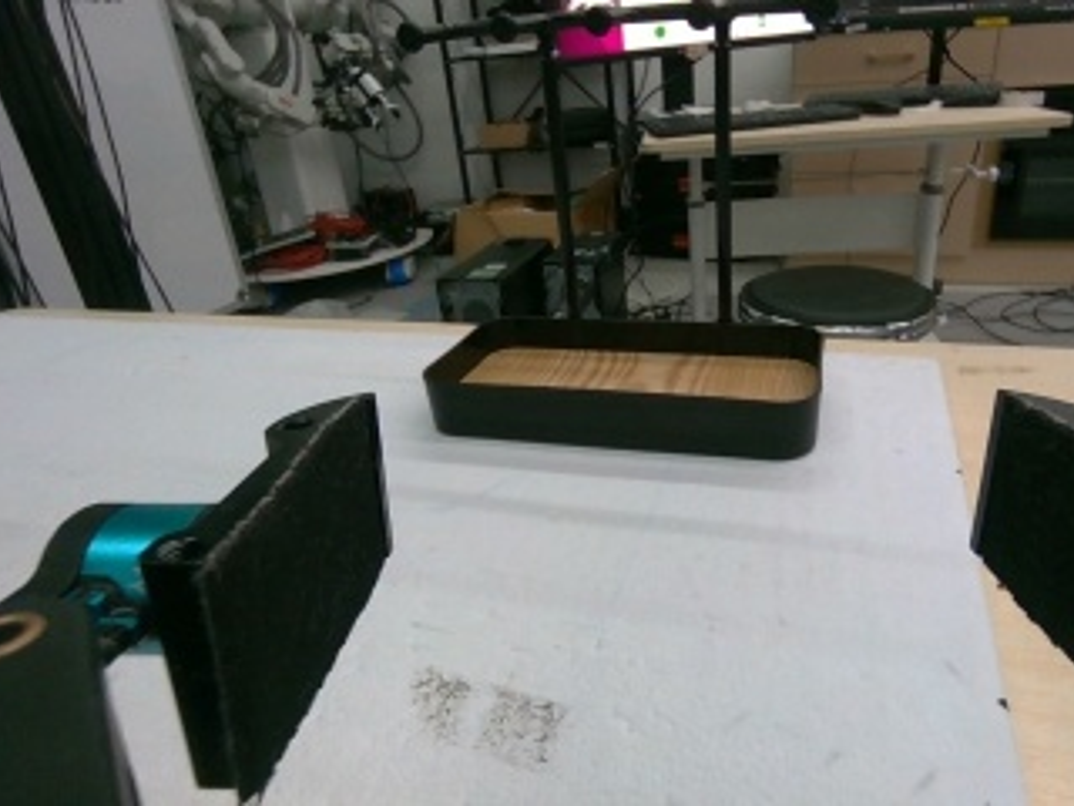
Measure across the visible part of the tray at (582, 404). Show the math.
True size: about 19.8 cm
Edge pixels: (424, 379), (820, 394)
Size in pixels = sqrt((820 - 424)^2 + (394 - 379)^2) = 396 px
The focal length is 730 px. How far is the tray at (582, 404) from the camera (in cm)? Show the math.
Depth = focal length * true size / size in pixels = 730 * 19.8 / 396 = 36.5 cm
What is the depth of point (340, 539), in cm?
8.6
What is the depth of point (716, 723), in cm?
20.5
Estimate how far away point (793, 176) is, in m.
2.277
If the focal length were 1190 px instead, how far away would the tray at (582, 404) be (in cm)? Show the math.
Depth = focal length * true size / size in pixels = 1190 * 19.8 / 396 = 59.5 cm
